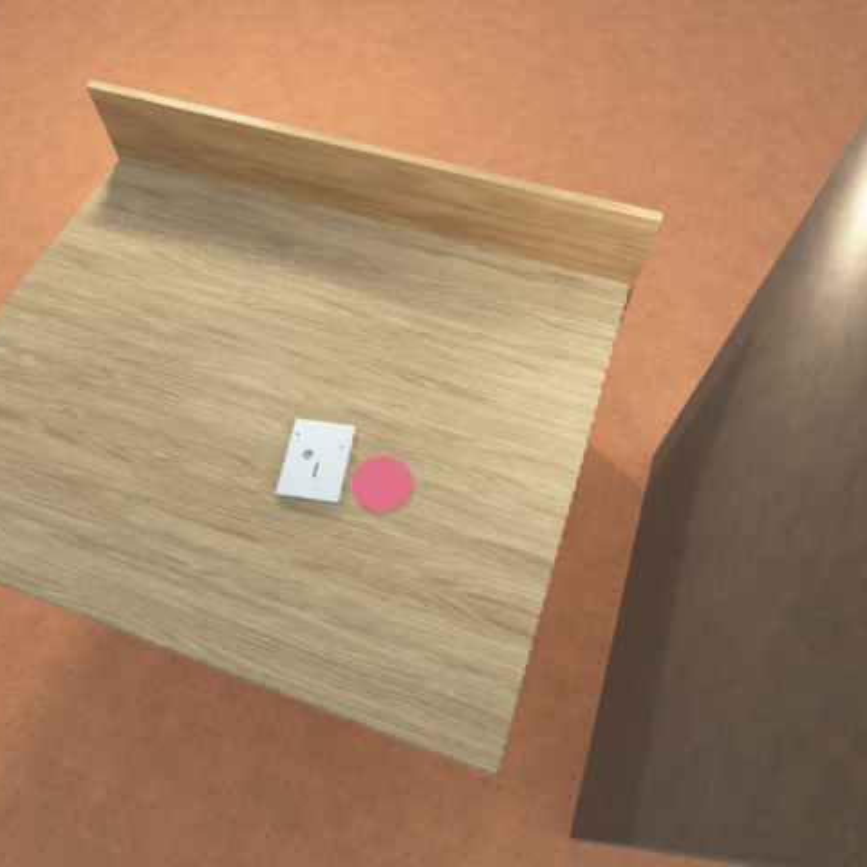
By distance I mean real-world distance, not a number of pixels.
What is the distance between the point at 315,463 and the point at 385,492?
126 mm
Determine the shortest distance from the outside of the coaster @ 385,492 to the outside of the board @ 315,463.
14 mm
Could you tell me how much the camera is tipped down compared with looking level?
61 deg
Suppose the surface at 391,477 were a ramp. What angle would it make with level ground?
0 deg
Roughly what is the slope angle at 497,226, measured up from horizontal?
90 deg
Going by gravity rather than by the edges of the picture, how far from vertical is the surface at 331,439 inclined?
89 deg
